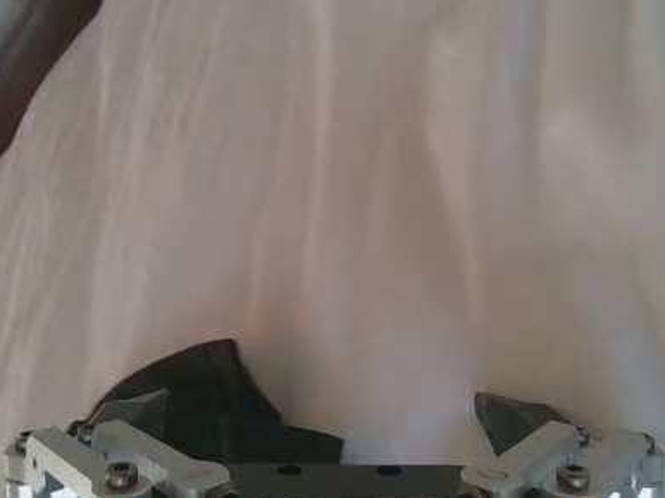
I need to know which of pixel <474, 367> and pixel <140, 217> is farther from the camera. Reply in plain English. Looks like pixel <140, 217>.
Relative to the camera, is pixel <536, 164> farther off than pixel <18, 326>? No.
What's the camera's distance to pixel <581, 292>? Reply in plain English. It's about 7.5 in away.
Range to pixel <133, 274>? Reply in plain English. I'd say 17.7 in.
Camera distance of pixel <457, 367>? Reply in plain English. Roughly 8.5 in.
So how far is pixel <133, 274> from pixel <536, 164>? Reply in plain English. About 12.1 in.
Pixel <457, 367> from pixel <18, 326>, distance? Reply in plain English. It comes to 20.9 in.
